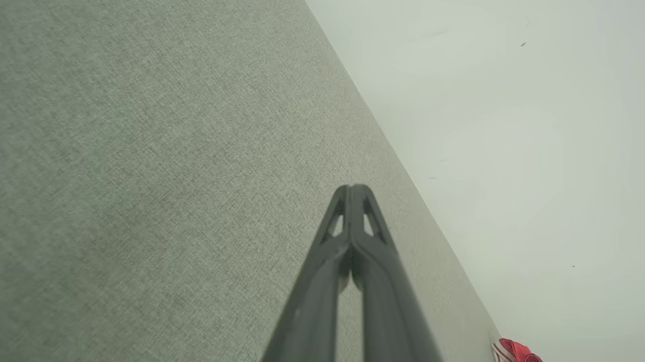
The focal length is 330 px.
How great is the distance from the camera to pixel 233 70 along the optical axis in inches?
8.55

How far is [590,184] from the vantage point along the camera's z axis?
22.91 inches

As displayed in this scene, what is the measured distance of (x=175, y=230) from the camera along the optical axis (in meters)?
0.155

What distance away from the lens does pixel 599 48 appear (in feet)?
1.513

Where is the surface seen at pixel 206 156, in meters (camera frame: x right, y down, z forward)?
(-0.063, -0.014, 0.179)

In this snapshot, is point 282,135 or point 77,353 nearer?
point 77,353

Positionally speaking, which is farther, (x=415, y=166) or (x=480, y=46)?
(x=415, y=166)

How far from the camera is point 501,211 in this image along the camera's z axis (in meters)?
0.658

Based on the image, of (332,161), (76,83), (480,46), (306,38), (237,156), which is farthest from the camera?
(480,46)

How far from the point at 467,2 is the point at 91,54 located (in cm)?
51.1

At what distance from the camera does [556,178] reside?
0.592 meters

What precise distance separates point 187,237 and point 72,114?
7.0 cm

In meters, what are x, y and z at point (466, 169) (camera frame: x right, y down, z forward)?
(0.291, -0.024, 0.625)

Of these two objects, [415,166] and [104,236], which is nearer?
[104,236]

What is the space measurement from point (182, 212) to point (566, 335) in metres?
1.091

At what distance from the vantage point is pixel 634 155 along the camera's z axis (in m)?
0.533

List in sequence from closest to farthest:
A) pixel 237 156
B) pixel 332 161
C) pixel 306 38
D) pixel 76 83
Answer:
pixel 76 83 → pixel 237 156 → pixel 332 161 → pixel 306 38

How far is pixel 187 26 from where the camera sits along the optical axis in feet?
0.653

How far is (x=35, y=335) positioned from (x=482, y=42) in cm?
59.7

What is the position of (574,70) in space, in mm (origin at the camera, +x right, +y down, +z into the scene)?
(415, -184, 487)

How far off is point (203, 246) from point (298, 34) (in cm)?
23.9

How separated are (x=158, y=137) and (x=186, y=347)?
0.099 meters

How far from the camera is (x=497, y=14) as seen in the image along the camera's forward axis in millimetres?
472
